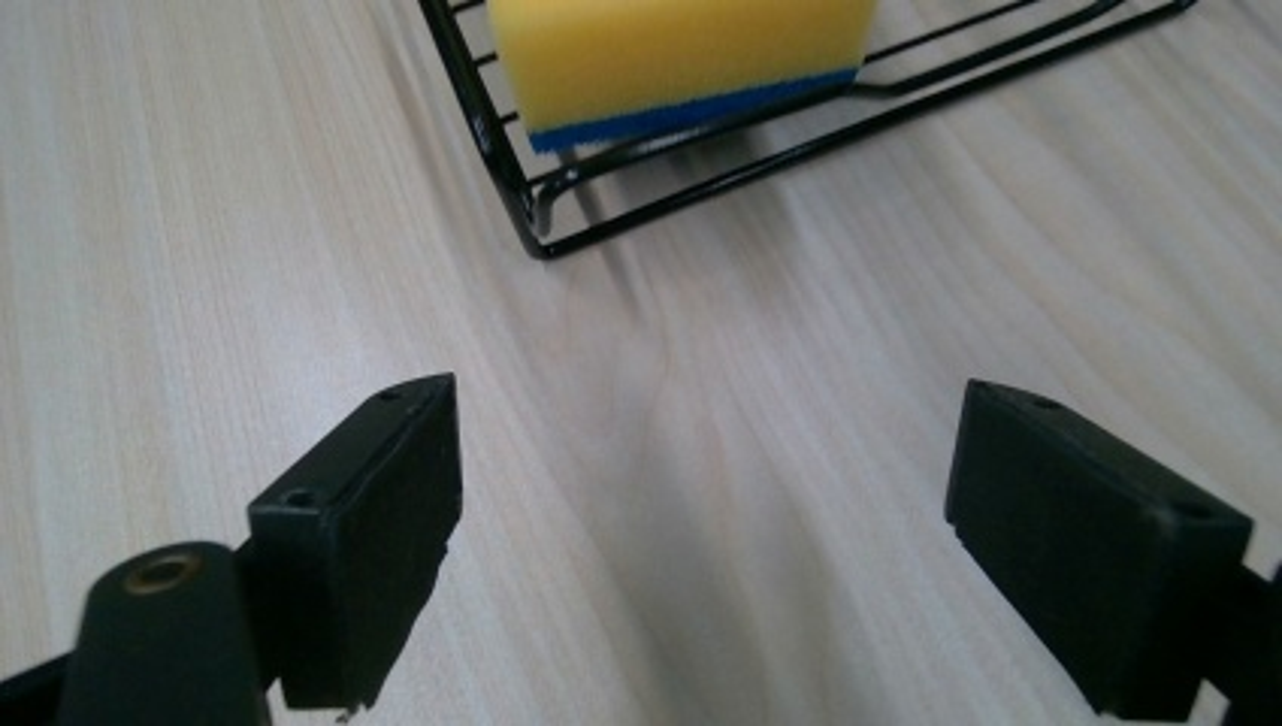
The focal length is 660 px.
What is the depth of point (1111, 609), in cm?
6.7
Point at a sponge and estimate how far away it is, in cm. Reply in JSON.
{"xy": [624, 68], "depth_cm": 12.0}
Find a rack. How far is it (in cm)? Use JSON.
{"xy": [736, 149], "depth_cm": 17.9}
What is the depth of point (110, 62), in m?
0.20
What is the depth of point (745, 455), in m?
0.15
